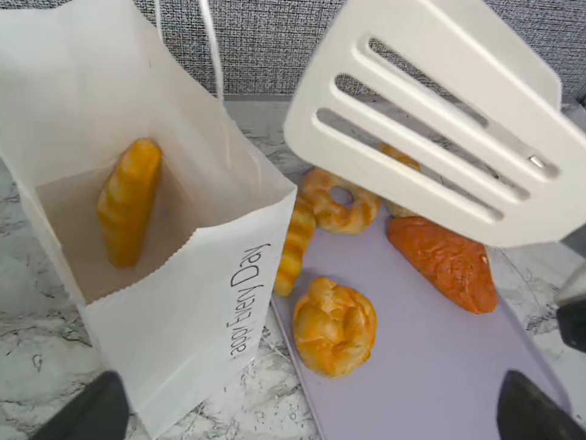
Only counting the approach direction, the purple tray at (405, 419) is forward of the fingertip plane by 19.0 centimetres.
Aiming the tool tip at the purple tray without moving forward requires 9.9 centimetres right and 30.5 centimetres down.
